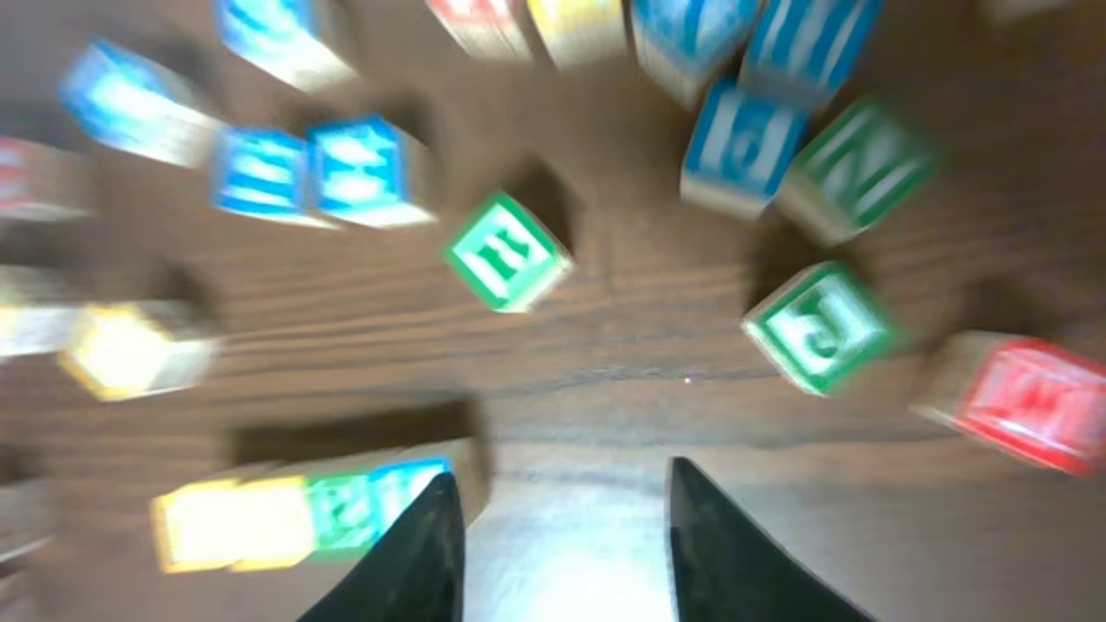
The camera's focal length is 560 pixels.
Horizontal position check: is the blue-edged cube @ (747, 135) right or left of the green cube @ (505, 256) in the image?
right

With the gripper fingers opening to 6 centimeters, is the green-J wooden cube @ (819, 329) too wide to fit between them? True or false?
false

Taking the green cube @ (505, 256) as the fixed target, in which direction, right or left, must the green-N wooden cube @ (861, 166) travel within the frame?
left

